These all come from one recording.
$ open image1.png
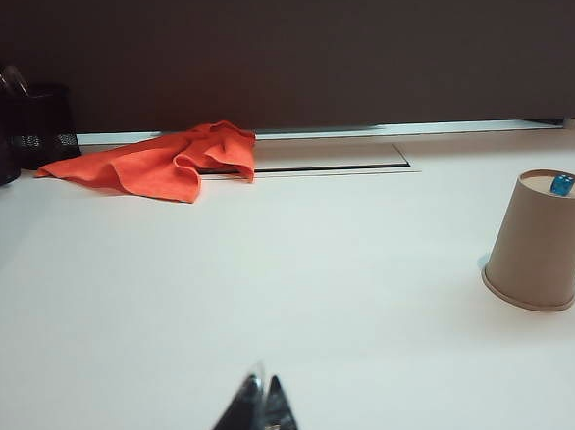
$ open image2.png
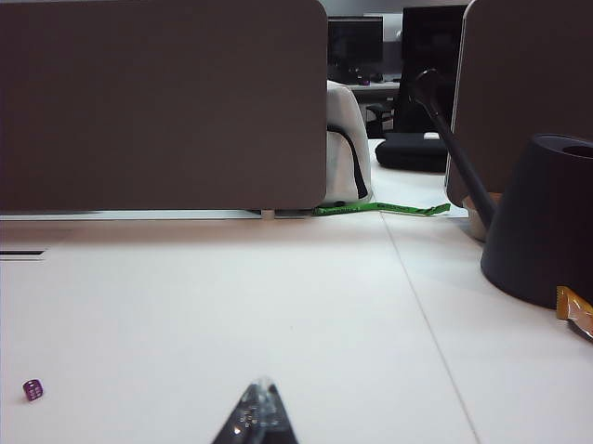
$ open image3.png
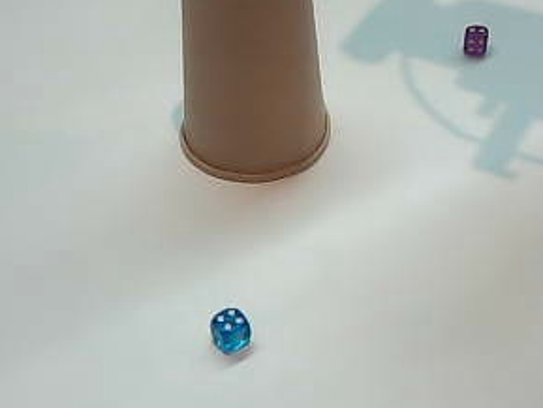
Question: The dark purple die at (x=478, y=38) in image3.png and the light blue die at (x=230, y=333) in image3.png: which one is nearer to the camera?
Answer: The light blue die

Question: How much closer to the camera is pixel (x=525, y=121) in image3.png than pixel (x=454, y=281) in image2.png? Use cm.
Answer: 11.4 centimetres

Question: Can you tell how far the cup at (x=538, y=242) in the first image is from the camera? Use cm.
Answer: 32.5 centimetres

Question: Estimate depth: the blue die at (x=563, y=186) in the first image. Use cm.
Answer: 31.8 centimetres

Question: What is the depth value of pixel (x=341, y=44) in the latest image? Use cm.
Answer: 46.8 centimetres

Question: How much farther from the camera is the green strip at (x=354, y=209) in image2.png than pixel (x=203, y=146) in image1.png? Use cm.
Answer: 13.3 centimetres

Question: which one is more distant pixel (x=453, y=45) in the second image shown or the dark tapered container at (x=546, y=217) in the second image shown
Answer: Pixel (x=453, y=45) in the second image shown

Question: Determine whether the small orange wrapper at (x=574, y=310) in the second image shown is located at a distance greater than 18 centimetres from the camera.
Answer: Yes

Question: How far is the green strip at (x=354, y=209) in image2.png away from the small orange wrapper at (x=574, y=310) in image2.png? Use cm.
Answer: 39.3 centimetres

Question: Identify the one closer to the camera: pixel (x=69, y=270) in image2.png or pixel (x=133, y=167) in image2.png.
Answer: Pixel (x=69, y=270) in image2.png

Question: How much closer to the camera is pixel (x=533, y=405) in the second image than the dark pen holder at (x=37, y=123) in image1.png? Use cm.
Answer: 26.5 centimetres

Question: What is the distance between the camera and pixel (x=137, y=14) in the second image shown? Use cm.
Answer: 60.6 centimetres

